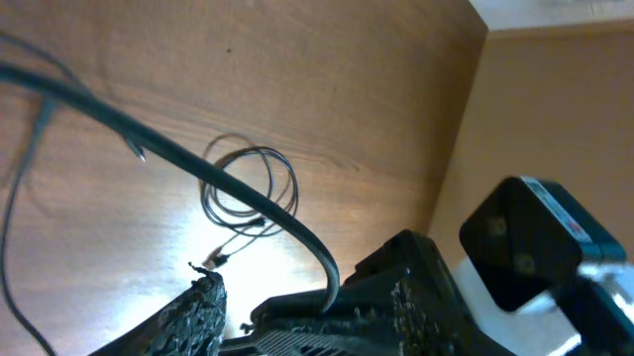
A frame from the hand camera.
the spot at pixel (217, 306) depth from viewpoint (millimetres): 86
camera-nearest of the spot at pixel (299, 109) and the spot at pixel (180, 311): spot at pixel (180, 311)
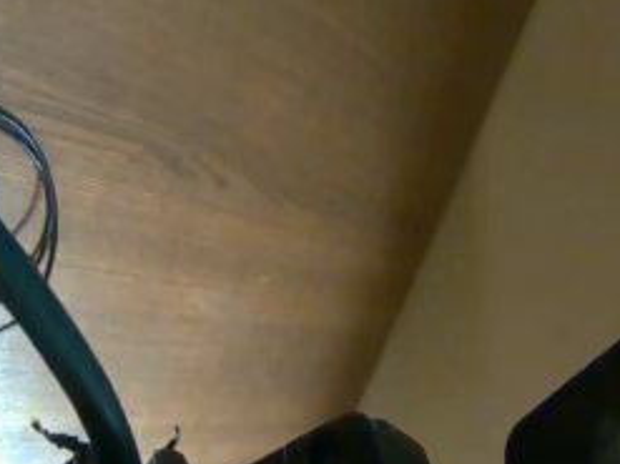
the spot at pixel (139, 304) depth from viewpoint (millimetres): 546
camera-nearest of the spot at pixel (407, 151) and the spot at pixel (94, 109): spot at pixel (94, 109)
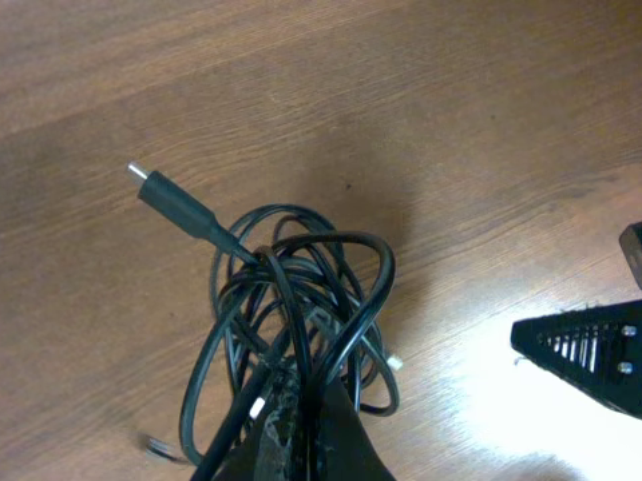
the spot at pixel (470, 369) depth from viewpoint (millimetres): 435
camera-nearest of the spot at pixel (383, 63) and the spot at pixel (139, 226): spot at pixel (139, 226)
